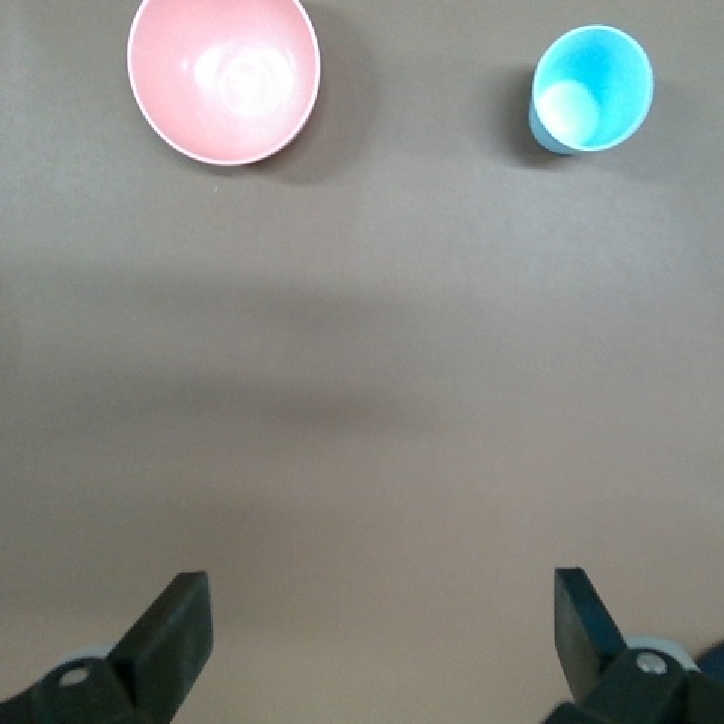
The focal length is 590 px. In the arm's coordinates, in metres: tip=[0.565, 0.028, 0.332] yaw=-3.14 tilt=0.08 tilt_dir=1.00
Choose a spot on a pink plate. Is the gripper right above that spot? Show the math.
Pink plate: at (223, 71)
Where the gripper would land: (423, 363)
Gap right in the image ~ -0.151 m
Gap up in the image ~ 0.231 m
Image right, in the arm's axes = (cos(yaw), sin(yaw)) = (cos(-3.14), sin(-3.14)) = (-1.000, -0.002)
Image up, in the arm's axes = (-sin(yaw), cos(yaw)) = (0.002, -1.000)
Move = gap right * image right + gap up * image up = -0.151 * (-1.000, -0.002) + 0.231 * (0.002, -1.000) = (0.151, -0.231) m
New position = tip + move = (0.565, 0.028) + (0.151, -0.231) = (0.716, -0.203) m
Length of the move = sqrt(0.151**2 + (-0.231)**2) = 0.276 m
Lined up (within 0.02 m)? 0.276 >= 0.02, so no
